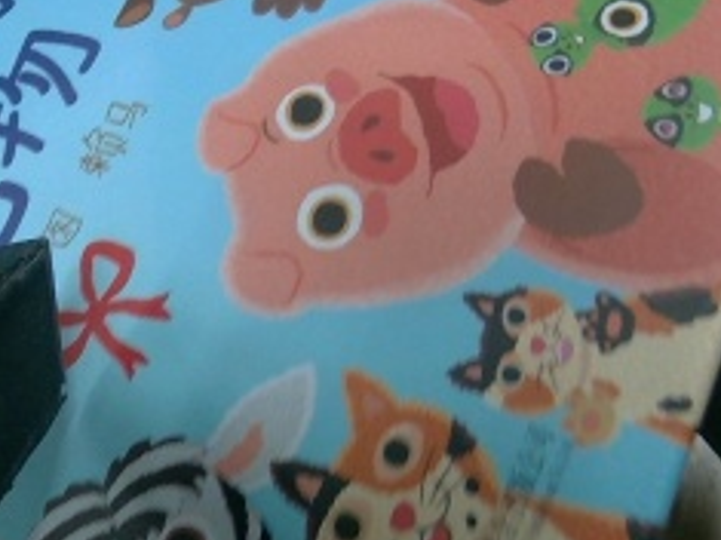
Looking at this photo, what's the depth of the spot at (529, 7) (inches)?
It's about 3.5 inches away.
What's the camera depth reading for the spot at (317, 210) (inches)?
About 3.5 inches from the camera.
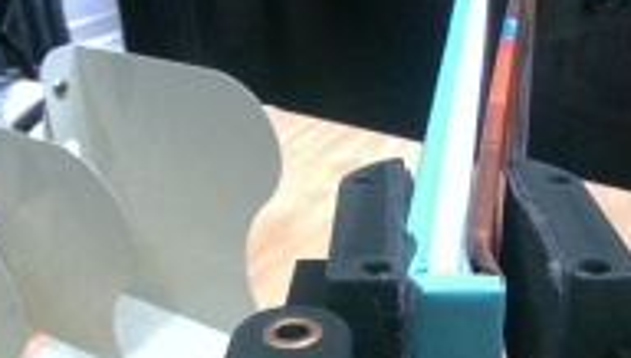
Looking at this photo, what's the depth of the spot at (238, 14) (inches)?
It's about 67.8 inches away.
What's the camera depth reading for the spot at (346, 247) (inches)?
About 3.3 inches from the camera.
